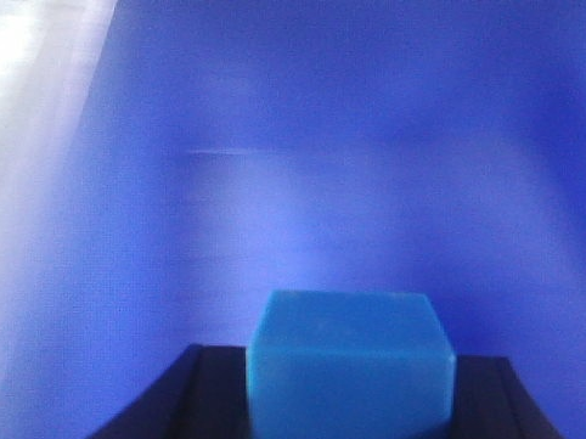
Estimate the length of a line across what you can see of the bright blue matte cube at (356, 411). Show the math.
Physical size ≈ 3.3 cm
Edge pixels: (249, 411), (450, 411)
Size in pixels = 450 - 249 = 201 px
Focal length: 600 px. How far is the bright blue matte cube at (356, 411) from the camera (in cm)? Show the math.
Depth = focal length × physical size / size in pixels = 600 × 3.3 / 201 = 9.9 cm
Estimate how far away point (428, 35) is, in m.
0.436
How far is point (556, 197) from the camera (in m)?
0.439
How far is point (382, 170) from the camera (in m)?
0.490
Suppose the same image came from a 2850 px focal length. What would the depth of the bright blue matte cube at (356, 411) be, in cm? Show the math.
Depth = focal length × physical size / size in pixels = 2850 × 3.3 / 201 = 46.8 cm
